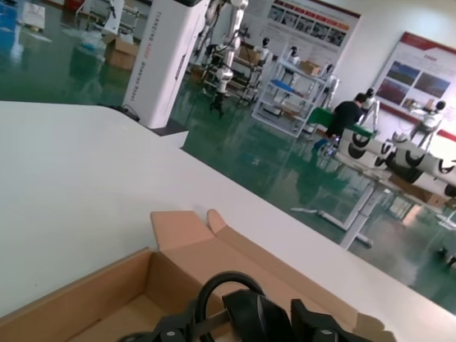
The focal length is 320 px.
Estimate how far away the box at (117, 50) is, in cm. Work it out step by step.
True size ~ 41.4 cm
Endpoints: (113, 65), (122, 39)
Size in the image = sqrt((122 - 113)**2 + (65 - 39)**2) = 28 px
Distance from the camera = focal length * true size / size in the image = 320 * 41.4 / 28 = 473.1 cm
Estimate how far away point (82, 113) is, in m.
0.715
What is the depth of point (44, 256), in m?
0.329
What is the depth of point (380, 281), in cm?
58.8
